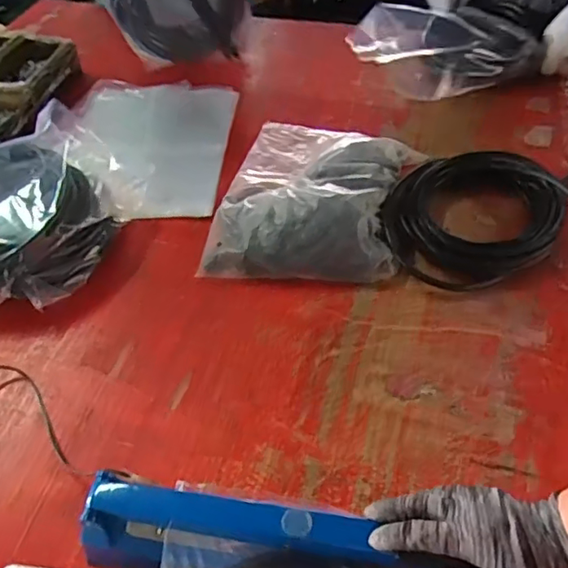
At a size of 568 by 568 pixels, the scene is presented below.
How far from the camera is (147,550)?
1.642 feet

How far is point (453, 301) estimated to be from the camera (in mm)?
760

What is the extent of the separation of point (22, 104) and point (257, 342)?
65.1 cm

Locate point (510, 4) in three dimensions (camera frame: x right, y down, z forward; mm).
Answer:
(417, -516, 1112)

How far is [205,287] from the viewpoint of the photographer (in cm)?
79.3

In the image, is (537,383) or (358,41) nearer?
(537,383)

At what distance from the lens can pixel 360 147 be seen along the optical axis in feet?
2.82

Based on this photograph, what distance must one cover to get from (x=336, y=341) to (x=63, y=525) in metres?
0.38

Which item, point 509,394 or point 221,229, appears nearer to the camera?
point 509,394

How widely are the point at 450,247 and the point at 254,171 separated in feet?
1.09

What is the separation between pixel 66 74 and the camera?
3.568ft

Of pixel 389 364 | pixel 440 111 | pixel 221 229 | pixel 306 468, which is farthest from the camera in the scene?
pixel 440 111

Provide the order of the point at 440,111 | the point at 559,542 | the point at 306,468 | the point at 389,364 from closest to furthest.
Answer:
the point at 559,542
the point at 306,468
the point at 389,364
the point at 440,111

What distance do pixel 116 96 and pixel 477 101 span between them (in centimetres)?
64.1

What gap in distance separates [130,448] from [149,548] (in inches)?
5.93

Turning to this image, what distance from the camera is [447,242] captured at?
2.604 feet

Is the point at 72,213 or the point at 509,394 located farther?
the point at 72,213

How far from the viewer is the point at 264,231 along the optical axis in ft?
2.60

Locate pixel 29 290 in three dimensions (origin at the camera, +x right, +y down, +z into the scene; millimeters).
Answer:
(-338, 9, 739)

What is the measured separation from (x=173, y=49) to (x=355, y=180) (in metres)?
0.46

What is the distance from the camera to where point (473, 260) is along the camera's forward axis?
77.3 centimetres

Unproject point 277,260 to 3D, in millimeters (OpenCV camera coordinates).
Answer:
(-9, -31, 765)

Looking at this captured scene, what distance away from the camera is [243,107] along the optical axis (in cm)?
104.7
